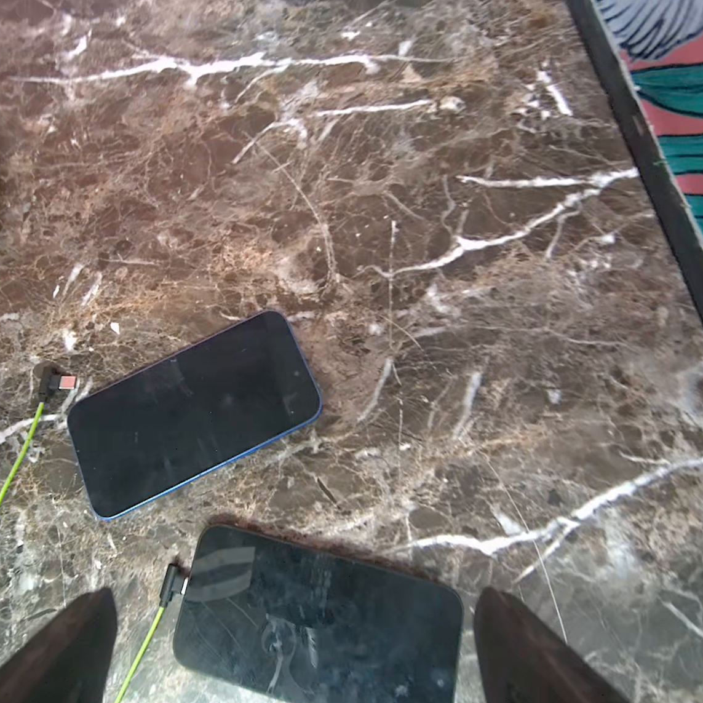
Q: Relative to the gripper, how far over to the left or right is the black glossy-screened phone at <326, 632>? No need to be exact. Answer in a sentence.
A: Lining my fingers up with the black glossy-screened phone at <326, 632> takes a sideways move of 2 cm right.
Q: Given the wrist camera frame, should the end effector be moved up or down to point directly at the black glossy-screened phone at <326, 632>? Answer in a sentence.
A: To point right at the black glossy-screened phone at <326, 632>, the image-frame shift for the gripper is down.
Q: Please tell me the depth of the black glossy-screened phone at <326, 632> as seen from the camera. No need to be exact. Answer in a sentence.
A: From the viewpoint of this photo, the black glossy-screened phone at <326, 632> is 22 cm away.
